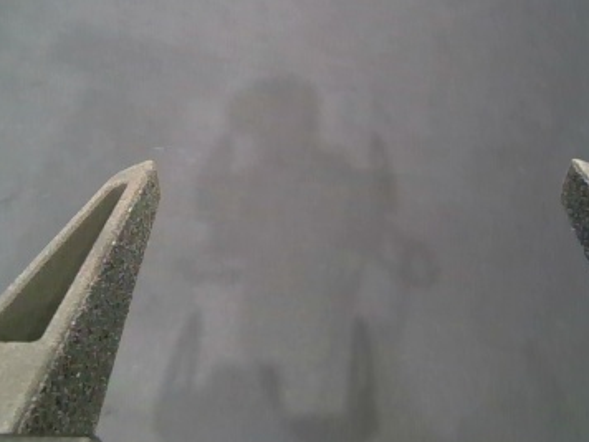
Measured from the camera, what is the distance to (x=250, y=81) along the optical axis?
0.367 meters

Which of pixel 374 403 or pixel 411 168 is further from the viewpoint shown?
pixel 411 168

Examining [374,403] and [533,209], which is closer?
[374,403]

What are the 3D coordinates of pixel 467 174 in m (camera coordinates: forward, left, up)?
(0.374, -0.122, 0.033)

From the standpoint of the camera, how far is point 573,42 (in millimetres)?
411

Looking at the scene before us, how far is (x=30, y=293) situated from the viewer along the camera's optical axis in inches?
3.47

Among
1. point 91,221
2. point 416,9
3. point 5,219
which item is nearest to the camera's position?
point 91,221

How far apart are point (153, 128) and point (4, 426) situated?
301 millimetres

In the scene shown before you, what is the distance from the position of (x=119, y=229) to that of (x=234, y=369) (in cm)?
24.1

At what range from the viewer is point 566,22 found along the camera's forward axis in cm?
41.5

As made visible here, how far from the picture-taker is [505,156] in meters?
0.381

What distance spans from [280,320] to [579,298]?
208 millimetres

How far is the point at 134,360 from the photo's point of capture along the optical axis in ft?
1.050

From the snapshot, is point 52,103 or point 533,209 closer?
point 52,103

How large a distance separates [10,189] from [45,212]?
0.026 meters

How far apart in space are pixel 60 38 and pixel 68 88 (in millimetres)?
37

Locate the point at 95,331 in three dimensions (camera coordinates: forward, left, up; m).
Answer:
(0.090, 0.033, -0.018)

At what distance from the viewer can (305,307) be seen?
1.115ft

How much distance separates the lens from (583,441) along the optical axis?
0.346 metres

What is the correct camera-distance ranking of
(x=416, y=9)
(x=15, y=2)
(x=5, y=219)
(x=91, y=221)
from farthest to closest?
(x=416, y=9), (x=15, y=2), (x=5, y=219), (x=91, y=221)

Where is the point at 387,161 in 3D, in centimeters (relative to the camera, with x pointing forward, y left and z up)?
(36.8, -6.5, 4.1)

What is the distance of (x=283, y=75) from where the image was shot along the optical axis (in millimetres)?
372
